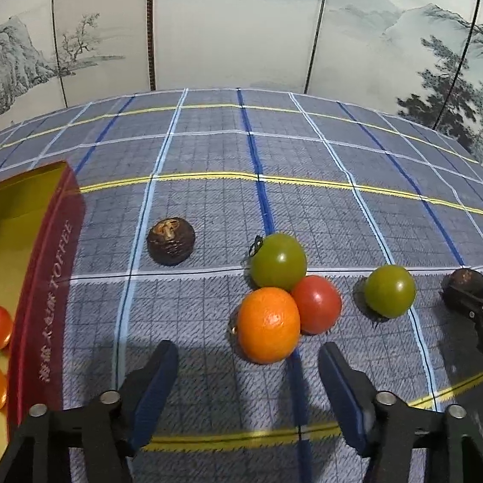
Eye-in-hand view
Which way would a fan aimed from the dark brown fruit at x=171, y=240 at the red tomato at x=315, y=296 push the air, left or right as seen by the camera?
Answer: right
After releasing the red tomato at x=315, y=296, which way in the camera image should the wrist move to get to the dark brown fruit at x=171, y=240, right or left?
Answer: left
